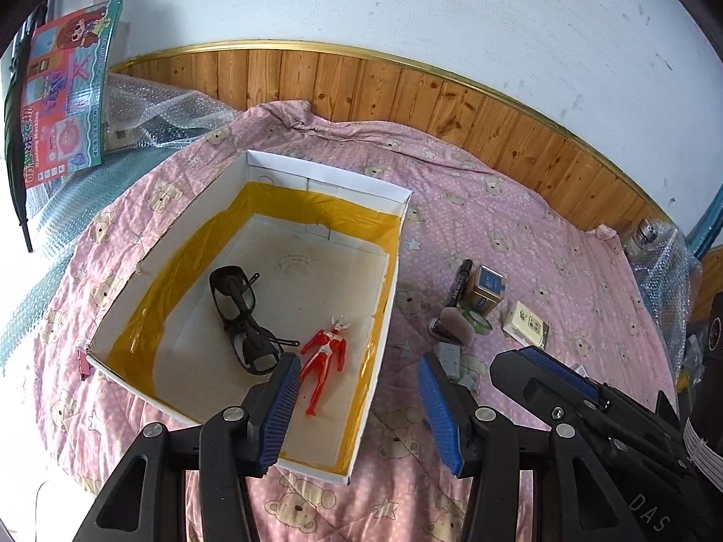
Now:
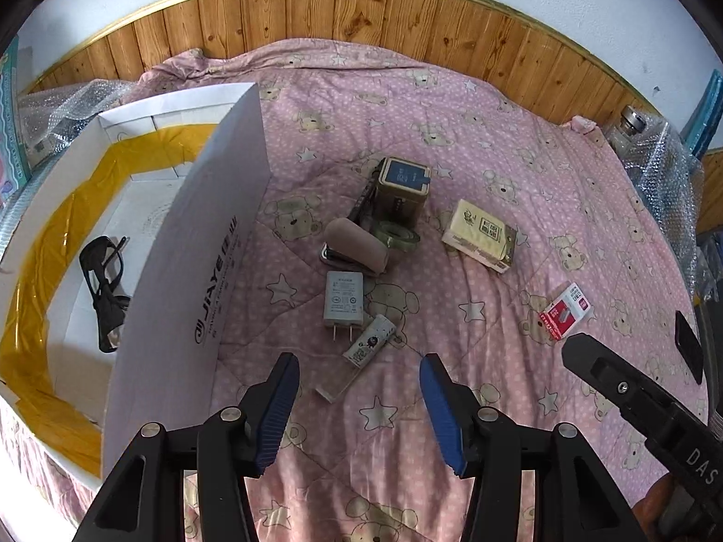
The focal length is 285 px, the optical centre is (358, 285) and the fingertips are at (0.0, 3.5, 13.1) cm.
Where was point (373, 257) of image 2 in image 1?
[467, 336]
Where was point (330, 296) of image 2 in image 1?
[441, 358]
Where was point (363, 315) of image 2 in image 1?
[458, 374]
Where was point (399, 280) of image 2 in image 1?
[477, 353]
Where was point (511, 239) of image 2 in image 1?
[546, 332]
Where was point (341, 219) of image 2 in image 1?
[453, 308]
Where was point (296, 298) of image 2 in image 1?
[414, 356]
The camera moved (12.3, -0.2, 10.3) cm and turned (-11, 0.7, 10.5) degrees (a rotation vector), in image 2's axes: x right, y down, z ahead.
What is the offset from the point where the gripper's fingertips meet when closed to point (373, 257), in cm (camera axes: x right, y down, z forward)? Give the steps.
In image 1: (467, 336)
Lens distortion: too large to triangulate
Depth by eye: about 23.7 cm
Right of the camera = (x - centre x) * depth / focal length = (373 - 358) * 23.7 / 285 = 1.2 cm
Down from the camera = (y - centre y) * depth / focal length = (257 - 285) * 23.7 / 285 = -2.3 cm
Offset = (right, down, depth) - fingertips = (1.2, -2.3, 23.7) - (0.0, 3.5, 13.1) = (1.2, -5.8, 10.6) cm
Between the fingers? no
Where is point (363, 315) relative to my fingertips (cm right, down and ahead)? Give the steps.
In image 1: (458, 374)
Lens distortion: too large to triangulate
Depth by eye: about 21.8 cm
Right of the camera = (x - centre x) * depth / focal length = (363 - 358) * 21.8 / 285 = 0.4 cm
Down from the camera = (y - centre y) * depth / focal length = (315 - 285) * 21.8 / 285 = 2.3 cm
Offset = (right, down, depth) - fingertips = (0.4, 2.3, 21.8) - (0.0, 3.5, 13.1) = (0.4, -1.2, 8.7) cm
Between the fingers? no
